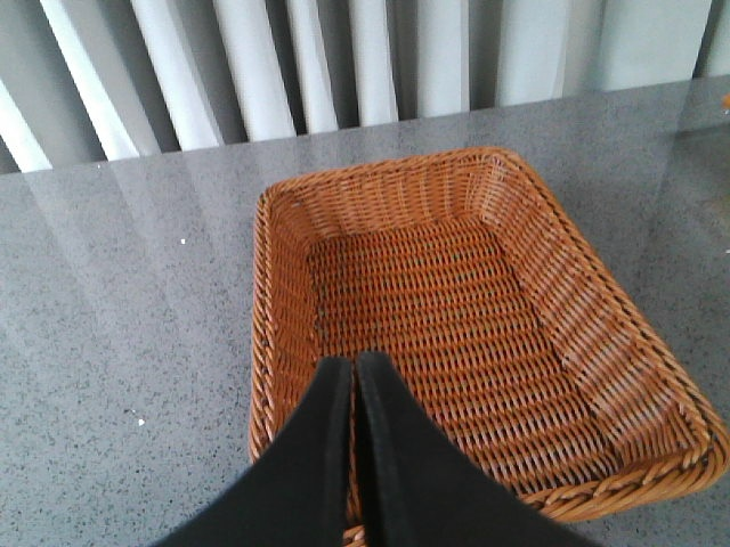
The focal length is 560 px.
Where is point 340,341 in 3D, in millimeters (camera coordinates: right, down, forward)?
(-19, 71, 424)

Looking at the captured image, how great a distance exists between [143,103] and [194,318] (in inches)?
13.65

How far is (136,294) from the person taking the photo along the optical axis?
509 mm

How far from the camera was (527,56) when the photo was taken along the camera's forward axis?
26.95 inches

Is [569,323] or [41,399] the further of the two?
[41,399]

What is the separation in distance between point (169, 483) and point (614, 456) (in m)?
0.276

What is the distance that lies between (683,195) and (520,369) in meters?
0.287

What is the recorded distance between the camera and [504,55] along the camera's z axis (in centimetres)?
69.7

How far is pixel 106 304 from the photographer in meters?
0.502

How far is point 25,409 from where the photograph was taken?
16.53 inches

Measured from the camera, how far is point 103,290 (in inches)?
20.39

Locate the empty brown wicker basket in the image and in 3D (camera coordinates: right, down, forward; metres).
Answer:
(276, 299), at (-0.064, 0.037, 0.403)

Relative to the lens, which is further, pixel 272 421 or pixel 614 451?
pixel 614 451

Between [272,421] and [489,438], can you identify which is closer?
[272,421]

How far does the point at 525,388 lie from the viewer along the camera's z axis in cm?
37.5

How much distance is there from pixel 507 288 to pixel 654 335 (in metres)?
0.132

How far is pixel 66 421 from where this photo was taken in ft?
1.337

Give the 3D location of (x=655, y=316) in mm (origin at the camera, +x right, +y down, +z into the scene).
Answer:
(220, 52, 429)
